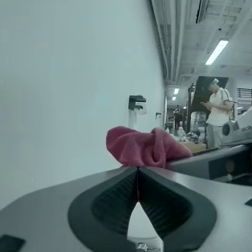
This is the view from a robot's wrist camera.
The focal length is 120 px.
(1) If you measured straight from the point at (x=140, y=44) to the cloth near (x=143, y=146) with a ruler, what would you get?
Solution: 1.174 metres.
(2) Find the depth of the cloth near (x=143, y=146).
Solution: 0.123 metres.
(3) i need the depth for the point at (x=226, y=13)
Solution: 1.121 metres.
